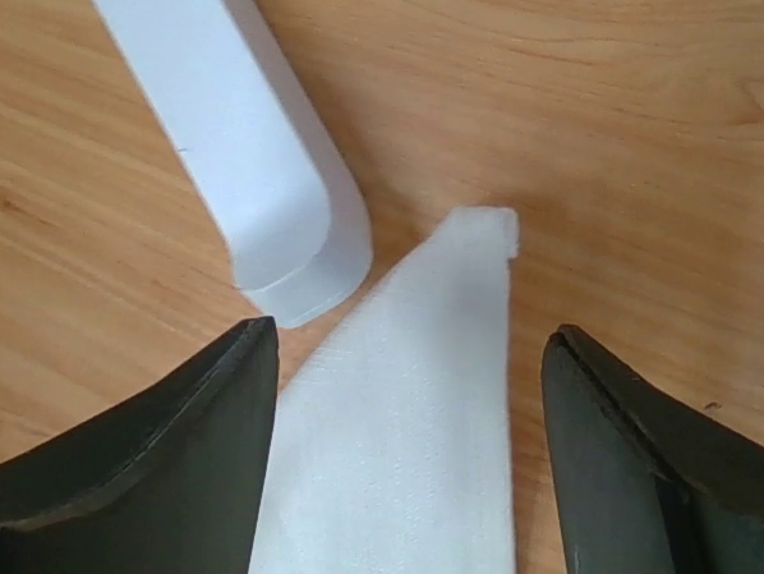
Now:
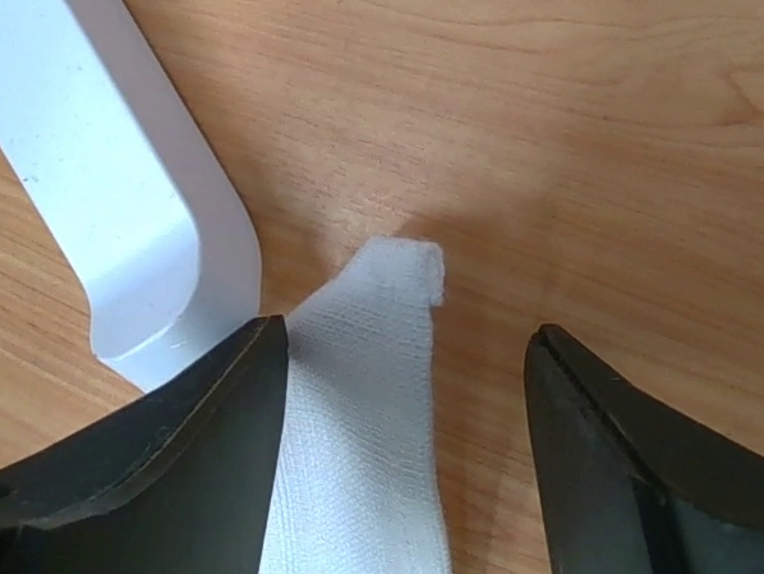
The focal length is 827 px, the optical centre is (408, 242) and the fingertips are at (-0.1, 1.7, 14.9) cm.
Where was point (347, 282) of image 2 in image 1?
[437, 242]
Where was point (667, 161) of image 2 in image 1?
[694, 151]
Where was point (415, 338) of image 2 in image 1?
[494, 286]
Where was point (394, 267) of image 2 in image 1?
[476, 229]
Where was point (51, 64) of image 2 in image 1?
[209, 60]
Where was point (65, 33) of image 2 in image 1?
[223, 36]
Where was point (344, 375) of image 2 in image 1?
[429, 324]
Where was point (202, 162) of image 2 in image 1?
[326, 144]
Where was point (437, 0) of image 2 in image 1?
[515, 22]
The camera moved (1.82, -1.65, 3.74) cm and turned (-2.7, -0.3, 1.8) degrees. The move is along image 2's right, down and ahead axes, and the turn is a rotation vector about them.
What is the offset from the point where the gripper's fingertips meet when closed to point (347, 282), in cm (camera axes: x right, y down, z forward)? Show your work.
In image 1: (437, 242)
Lens distortion: small
Without the rotation = (437, 242) rotated by (2.7, 0.3, -1.8) degrees = (441, 202)
Shift in x = 441 - 347 = 94 px
Pixels from centre = 441 - 408 = 33 px
Depth = (focal length * move right - pixels from centre * move ahead) / shift = (827 * 1.82 - 33 * 3.74) / 94 = (1505.14 - 123.42) / 94 = 1381.72 / 94 = 14.7 cm
Right of the camera = (x - centre x) * depth / focal length = (347 - 408) * 14.7 / 827 = -1.1 cm
Down from the camera = (y - centre y) * depth / focal length = (282 - 242) * 14.7 / 827 = 0.7 cm
Offset = (right, down, depth) - fingertips = (-1.1, 0.7, 14.7) - (-0.1, 1.7, 14.9) = (-1.0, -1.0, -0.2) cm
Would the fingertips close on that exact spot? maybe
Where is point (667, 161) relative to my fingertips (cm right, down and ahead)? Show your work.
In image 1: (694, 151)
Lens distortion: small
Without the rotation = (694, 151) rotated by (2.7, 0.3, -1.8) degrees = (697, 102)
Shift in y = 102 - 161 = -59 px
Pixels from centre = 102 - 242 = -140 px
Depth = (focal length * move down - pixels from centre * move ahead) / shift = (827 * (-1.65) - (-140) * 3.74) / (-59) = (-1364.55 - (-523.6)) / (-59) = -840.95 / (-59) = 14.3 cm
Right of the camera = (x - centre x) * depth / focal length = (667 - 408) * 14.3 / 827 = 4.5 cm
Down from the camera = (y - centre y) * depth / focal length = (161 - 242) * 14.3 / 827 = -1.4 cm
Offset = (right, down, depth) - fingertips = (4.5, -1.4, 14.3) - (-0.1, 1.7, 14.9) = (4.6, -3.1, -0.6) cm
Would the fingertips close on that exact spot? no
